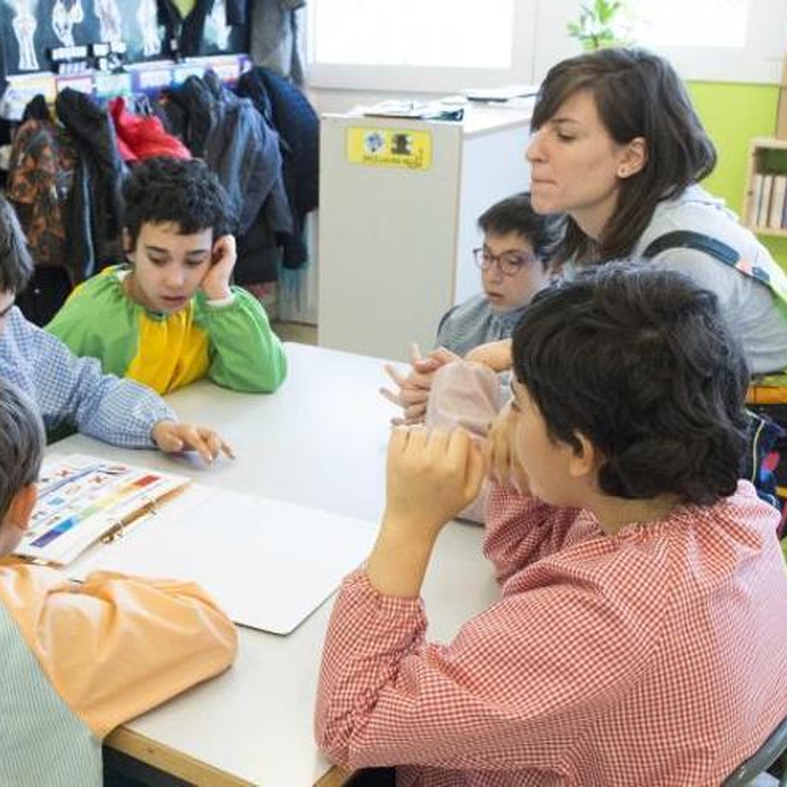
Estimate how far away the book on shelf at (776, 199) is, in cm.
353.3
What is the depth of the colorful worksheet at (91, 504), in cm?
160.0
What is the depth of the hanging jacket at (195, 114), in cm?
418.0
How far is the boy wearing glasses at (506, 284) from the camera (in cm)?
224.2
